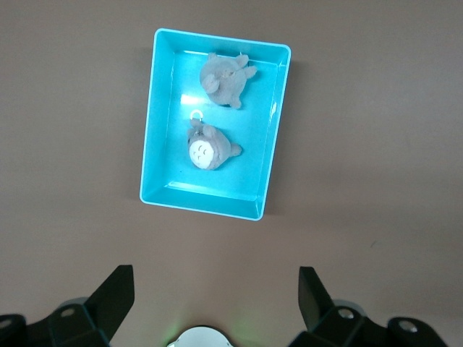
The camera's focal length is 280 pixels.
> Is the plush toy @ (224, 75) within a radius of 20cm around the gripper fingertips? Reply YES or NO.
NO
